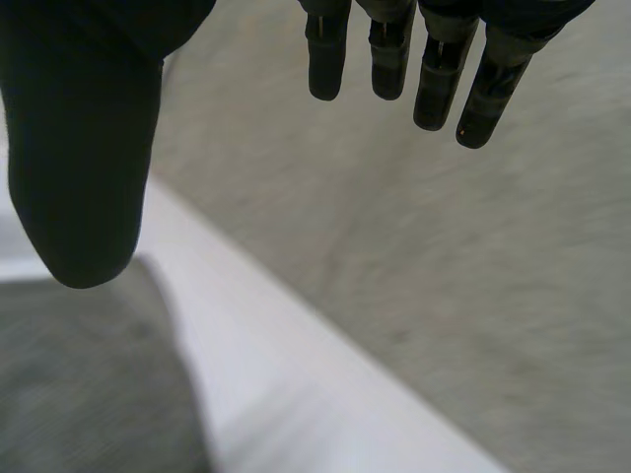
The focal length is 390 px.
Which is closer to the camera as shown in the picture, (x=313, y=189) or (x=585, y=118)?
(x=585, y=118)

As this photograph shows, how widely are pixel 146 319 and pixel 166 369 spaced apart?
81 mm

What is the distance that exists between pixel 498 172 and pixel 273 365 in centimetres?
46.9

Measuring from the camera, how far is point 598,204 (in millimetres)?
575

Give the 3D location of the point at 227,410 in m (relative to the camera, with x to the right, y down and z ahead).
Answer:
(-0.103, 0.215, 0.468)

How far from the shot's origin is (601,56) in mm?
567

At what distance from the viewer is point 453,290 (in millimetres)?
668

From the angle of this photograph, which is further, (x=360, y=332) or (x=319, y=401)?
(x=360, y=332)

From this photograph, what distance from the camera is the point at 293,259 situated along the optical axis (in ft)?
2.617

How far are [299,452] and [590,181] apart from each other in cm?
56.4

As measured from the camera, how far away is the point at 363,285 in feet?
2.416

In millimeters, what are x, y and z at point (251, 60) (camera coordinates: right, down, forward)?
(-128, -368, 823)

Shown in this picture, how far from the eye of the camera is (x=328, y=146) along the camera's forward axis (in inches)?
29.76

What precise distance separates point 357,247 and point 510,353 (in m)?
0.312

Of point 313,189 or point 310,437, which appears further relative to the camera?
point 313,189

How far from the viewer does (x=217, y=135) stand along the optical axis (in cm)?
86.9

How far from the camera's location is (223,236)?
85.9cm

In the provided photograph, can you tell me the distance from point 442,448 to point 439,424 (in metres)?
0.053

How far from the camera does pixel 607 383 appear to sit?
22.72 inches

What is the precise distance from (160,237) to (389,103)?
48.5 cm

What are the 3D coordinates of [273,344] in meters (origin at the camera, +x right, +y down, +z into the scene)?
(-0.061, 0.176, 0.615)
